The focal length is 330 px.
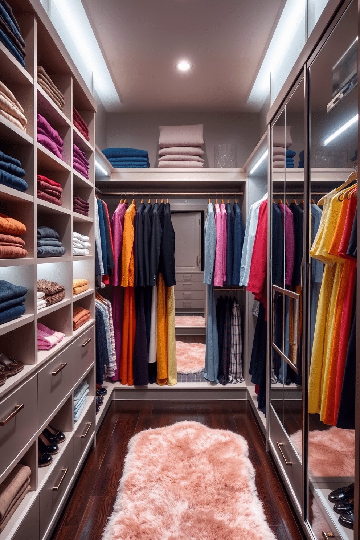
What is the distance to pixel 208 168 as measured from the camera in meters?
3.17

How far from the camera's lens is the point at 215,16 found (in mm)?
2043

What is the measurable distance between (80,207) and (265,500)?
77.4 inches

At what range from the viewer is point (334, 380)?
124 centimetres

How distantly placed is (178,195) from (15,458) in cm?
262

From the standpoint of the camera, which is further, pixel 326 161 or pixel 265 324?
pixel 265 324

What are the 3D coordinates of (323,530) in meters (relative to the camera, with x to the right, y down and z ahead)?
(0.56, 1.01, 1.29)

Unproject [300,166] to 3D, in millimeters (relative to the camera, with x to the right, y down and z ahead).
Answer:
(586, -505, 1613)

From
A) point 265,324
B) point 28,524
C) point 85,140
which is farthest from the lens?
point 265,324

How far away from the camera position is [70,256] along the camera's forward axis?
1820 millimetres

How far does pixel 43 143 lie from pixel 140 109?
6.82 ft

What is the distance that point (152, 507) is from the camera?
1.66 metres

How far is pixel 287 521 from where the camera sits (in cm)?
161

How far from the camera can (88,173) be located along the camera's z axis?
88.2 inches

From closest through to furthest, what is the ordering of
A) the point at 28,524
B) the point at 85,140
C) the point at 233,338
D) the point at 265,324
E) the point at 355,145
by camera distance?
the point at 355,145 < the point at 28,524 < the point at 85,140 < the point at 265,324 < the point at 233,338

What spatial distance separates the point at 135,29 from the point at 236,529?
2.88m

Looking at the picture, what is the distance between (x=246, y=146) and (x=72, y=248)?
2.30 m

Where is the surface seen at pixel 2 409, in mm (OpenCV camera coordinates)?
(-577, 452, 1079)

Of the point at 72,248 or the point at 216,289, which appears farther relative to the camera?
the point at 216,289

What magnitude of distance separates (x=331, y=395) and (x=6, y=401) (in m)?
1.16

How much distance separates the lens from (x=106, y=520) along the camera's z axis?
63.4 inches

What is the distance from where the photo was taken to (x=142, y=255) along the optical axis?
2865mm

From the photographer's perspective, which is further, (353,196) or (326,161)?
(326,161)
